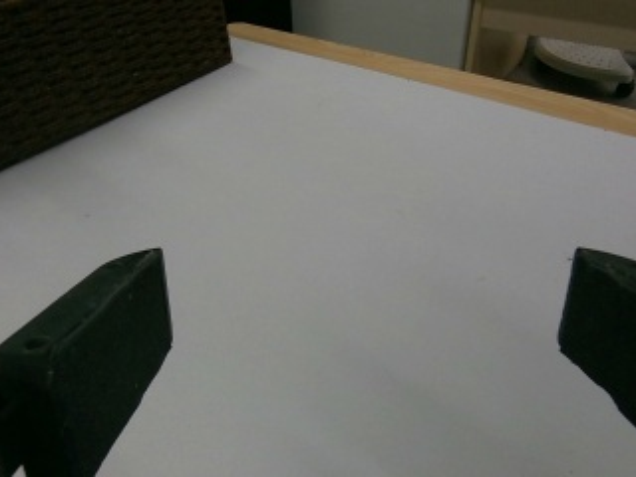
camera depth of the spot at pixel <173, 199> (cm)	34.9
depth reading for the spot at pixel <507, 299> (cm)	25.0
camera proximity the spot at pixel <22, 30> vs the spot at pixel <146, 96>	spot at pixel <22, 30>
